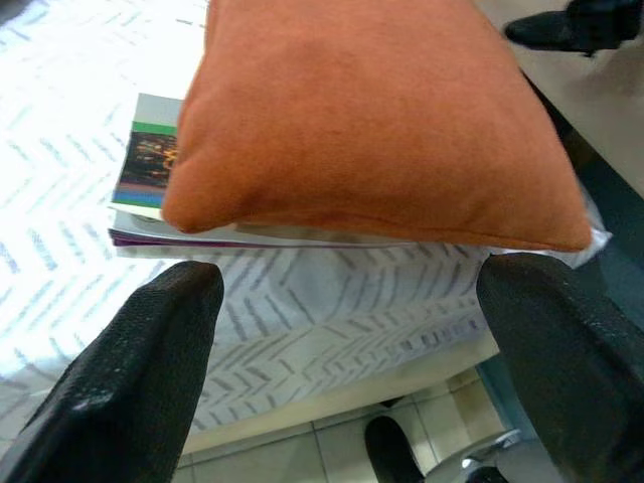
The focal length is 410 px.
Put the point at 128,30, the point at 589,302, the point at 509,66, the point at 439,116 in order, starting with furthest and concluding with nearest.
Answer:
the point at 128,30 → the point at 509,66 → the point at 439,116 → the point at 589,302

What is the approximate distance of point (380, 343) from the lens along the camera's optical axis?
1.099 ft

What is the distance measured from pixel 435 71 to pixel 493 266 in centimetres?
14.9

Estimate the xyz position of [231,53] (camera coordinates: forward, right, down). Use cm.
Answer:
(20.7, -4.8, -9.6)

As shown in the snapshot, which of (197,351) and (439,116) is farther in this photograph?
(439,116)

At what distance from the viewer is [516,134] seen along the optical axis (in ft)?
0.70

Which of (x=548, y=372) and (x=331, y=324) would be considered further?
(x=331, y=324)

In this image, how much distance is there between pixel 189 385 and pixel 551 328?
0.07m

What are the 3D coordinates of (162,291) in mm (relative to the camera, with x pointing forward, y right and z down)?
(76, -31, 9)

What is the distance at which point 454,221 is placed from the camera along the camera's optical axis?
21.8 cm

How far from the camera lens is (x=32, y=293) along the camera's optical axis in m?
0.22

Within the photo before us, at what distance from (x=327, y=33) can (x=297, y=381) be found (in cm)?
25.9

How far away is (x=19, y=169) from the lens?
0.829 ft

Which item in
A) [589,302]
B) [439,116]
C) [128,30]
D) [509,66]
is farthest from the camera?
[128,30]

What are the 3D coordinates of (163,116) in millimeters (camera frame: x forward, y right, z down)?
(301, -121, -94)

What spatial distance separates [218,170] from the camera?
17.8 centimetres

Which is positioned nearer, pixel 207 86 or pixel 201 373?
pixel 201 373

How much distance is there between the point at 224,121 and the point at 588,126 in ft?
1.10

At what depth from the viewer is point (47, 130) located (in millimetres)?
274

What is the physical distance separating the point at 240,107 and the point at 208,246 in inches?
4.07

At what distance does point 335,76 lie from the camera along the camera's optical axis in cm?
19.2

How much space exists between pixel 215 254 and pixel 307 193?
0.10 meters

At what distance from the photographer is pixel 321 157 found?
18.1cm
